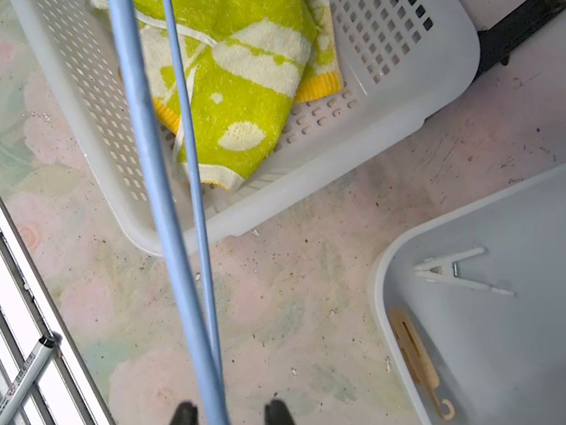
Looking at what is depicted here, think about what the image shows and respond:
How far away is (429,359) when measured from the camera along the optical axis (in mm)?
351

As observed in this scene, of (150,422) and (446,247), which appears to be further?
(446,247)

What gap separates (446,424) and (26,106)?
438mm

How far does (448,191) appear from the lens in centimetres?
38.2

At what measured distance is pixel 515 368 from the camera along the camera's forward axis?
0.367 metres

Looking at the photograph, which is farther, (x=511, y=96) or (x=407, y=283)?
(x=511, y=96)

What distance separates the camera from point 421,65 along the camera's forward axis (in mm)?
312

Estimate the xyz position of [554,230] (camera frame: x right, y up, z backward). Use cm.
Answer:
(22.5, -1.2, -38.3)

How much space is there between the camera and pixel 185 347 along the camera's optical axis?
13.49 inches

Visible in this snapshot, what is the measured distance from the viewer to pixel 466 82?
27.8cm

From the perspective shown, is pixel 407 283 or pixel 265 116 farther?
pixel 407 283

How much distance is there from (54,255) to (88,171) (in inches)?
3.08

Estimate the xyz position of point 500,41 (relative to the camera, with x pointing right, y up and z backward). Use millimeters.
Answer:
(186, 141, -378)

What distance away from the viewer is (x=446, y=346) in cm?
36.4

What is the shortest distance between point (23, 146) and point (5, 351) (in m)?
0.174

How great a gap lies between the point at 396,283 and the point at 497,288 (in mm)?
80

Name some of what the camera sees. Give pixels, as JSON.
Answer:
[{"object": "white mesh basket", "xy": [447, 23]}]

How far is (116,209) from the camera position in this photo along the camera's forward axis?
0.247m
